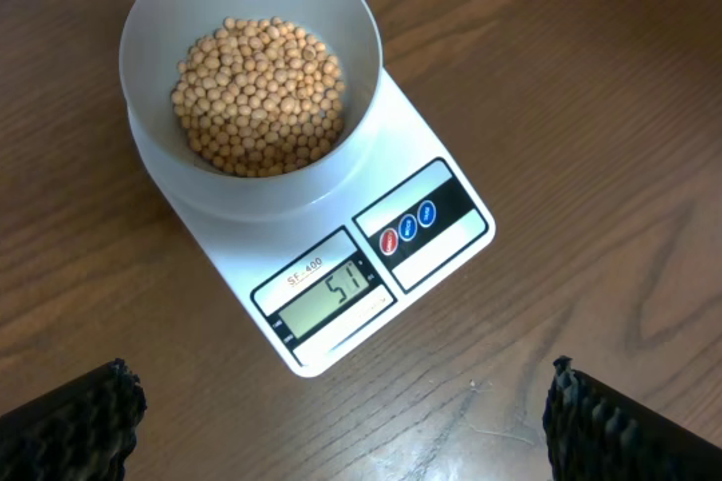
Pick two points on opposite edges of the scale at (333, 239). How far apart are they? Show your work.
Physical size ≈ 14.9 cm
Opposite edges: (182, 219), (388, 75)
Size in the image = √((388 − 182)² + (219 − 75)²) = 251 px
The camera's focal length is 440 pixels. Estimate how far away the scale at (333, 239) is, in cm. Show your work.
Depth = focal length × physical size / size in the image = 440 × 14.9 / 251 = 26.1 cm
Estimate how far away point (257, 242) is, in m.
0.245
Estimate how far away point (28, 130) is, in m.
0.267
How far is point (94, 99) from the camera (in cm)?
27.3
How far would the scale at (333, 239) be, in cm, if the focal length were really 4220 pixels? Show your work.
Depth = focal length × physical size / size in the image = 4220 × 14.9 / 251 = 250.5 cm
